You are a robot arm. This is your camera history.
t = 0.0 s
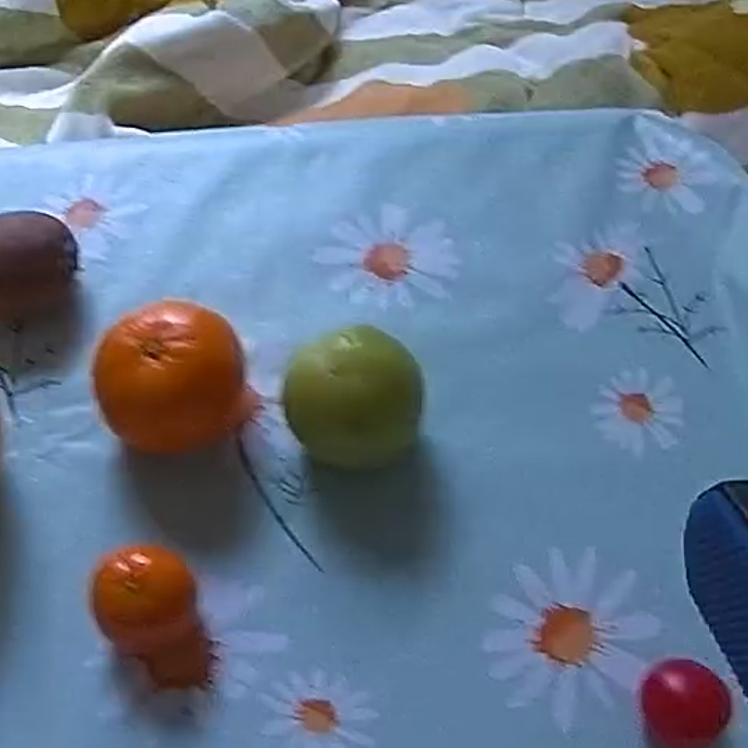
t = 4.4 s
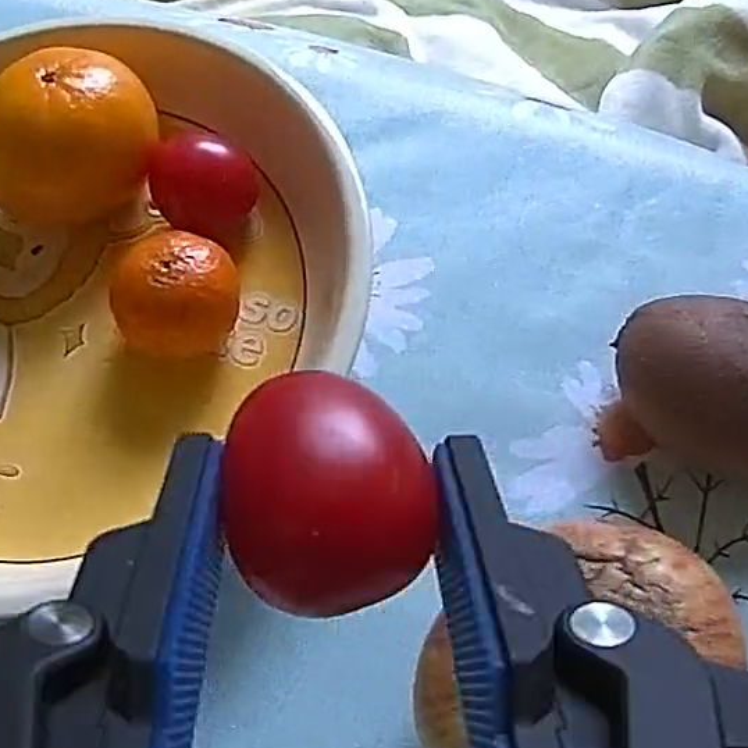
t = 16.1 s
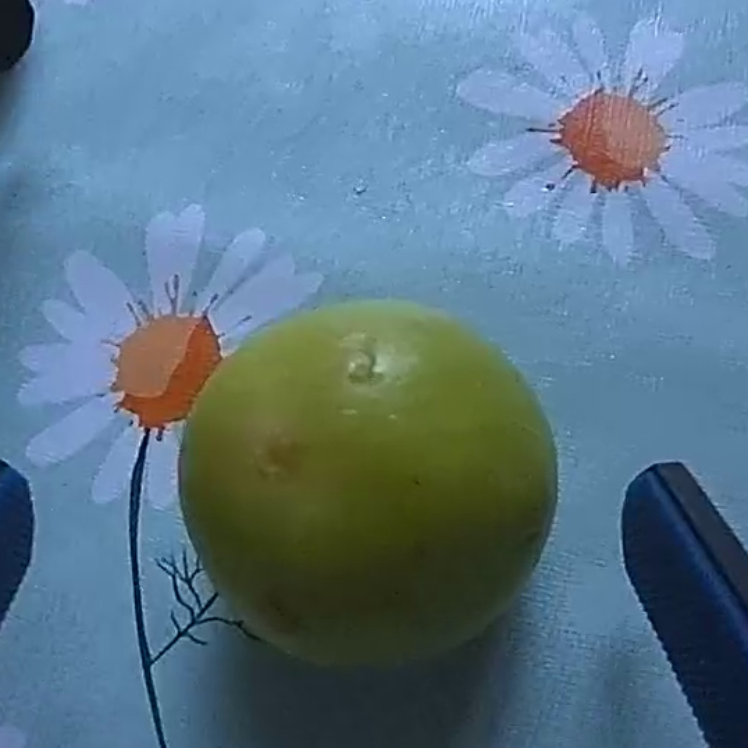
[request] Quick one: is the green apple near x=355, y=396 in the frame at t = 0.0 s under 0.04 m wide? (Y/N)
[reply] N
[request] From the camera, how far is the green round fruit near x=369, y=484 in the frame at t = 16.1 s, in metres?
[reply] about 0.095 m
